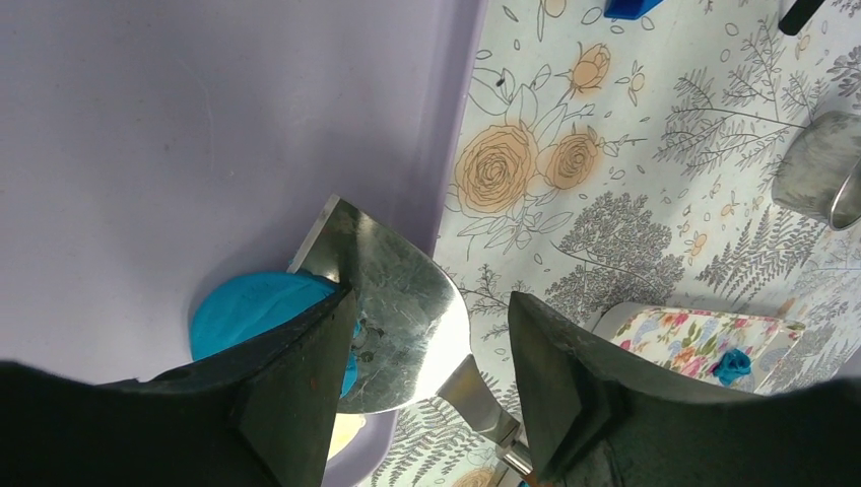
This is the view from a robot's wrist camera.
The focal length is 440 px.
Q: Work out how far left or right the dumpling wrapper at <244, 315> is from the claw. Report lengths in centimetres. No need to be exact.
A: 6 centimetres to the left
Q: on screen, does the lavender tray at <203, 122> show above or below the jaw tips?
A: above
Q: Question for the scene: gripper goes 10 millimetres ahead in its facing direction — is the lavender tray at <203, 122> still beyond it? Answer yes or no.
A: yes
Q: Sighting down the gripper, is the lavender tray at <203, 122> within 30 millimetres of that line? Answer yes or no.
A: no
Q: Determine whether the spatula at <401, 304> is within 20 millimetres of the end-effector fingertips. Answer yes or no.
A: yes
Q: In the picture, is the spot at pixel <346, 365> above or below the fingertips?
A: below
